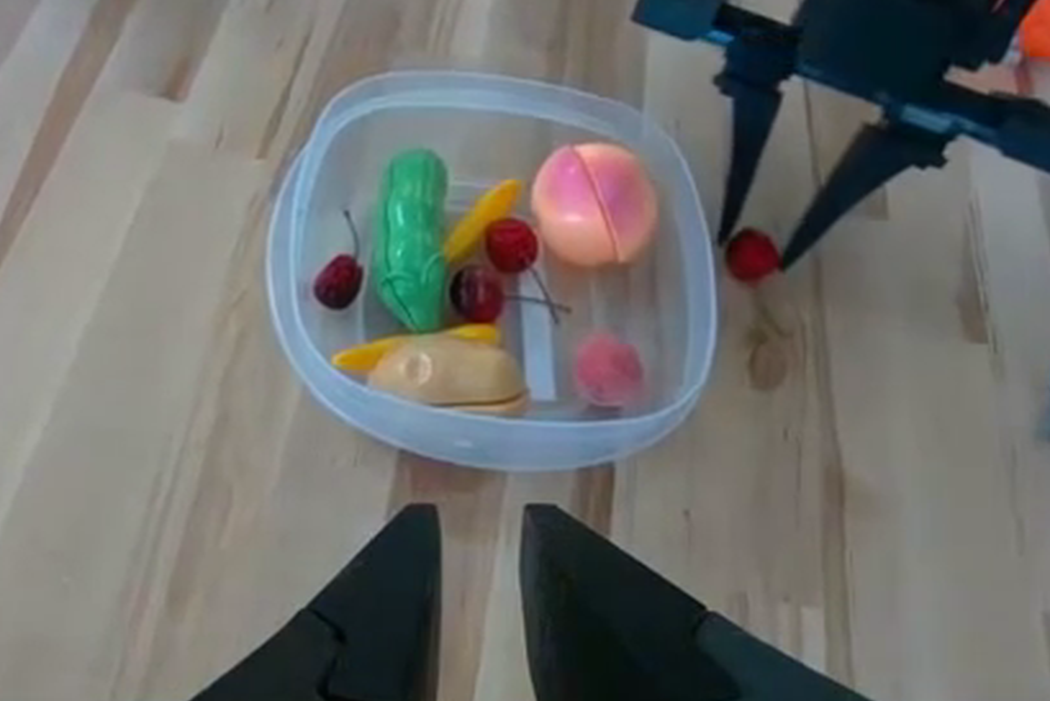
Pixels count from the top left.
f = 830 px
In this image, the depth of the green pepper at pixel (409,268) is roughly 0.328 m.
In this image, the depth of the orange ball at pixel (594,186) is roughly 0.339 m.
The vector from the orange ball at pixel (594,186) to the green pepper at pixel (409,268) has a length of 0.084 m.
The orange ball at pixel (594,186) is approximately 0.052 m in width.
